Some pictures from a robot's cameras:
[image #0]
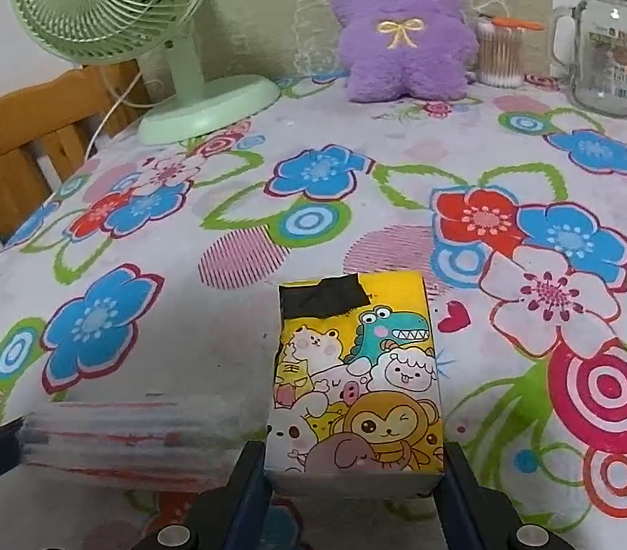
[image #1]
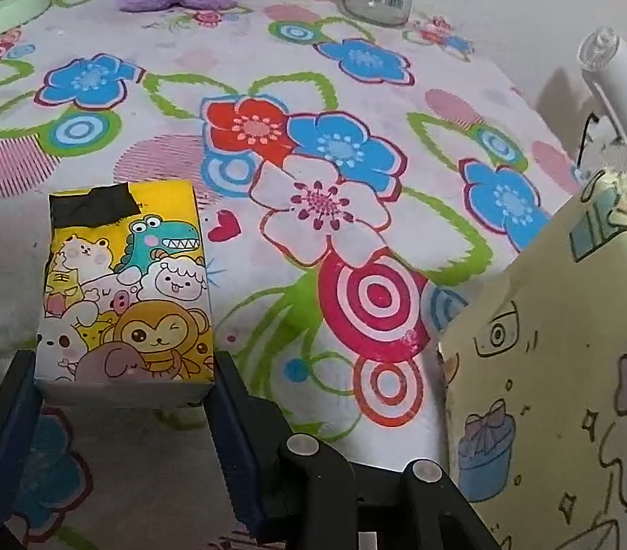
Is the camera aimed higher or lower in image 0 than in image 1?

higher

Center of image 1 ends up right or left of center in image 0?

right

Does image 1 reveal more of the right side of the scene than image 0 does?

yes

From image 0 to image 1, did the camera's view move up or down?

down

